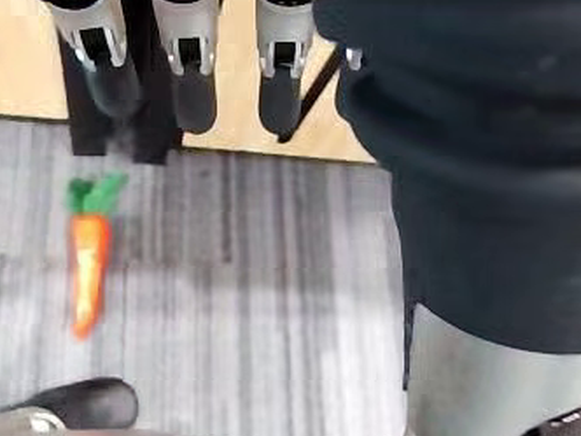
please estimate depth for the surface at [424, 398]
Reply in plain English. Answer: Measured from the camera, the surface at [424, 398] is 77 millimetres away.
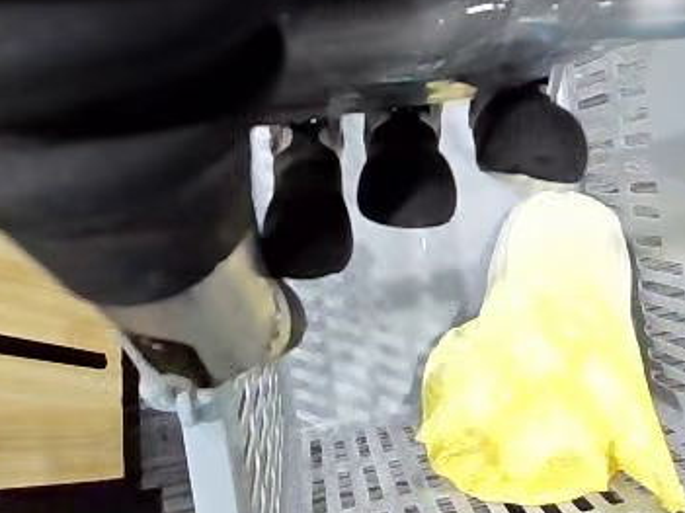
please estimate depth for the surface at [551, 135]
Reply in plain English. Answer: Measured from the camera, the surface at [551, 135] is 115 millimetres away.
